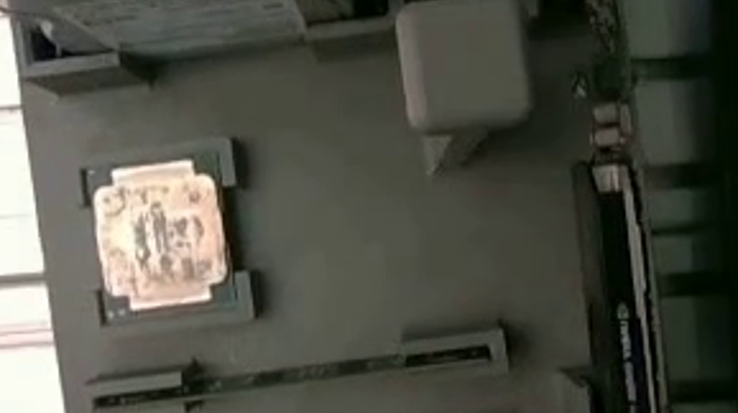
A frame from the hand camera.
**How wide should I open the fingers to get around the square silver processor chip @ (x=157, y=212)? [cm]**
4.3

